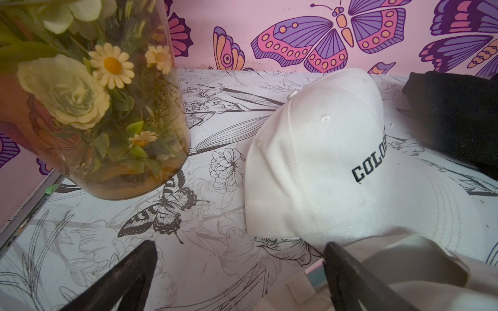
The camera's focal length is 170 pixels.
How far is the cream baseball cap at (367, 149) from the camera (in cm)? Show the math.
Real span ≈ 14.9 cm
Edge pixels: (363, 238), (371, 78)
Span in pixels = √((371 − 363)² + (238 − 78)²) = 160 px
Distance = focal length × real span ÷ span in pixels = 170 × 14.9 ÷ 160 = 15.8 cm
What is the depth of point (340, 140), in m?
0.148
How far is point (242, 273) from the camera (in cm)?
15.3
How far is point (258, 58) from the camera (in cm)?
39.6
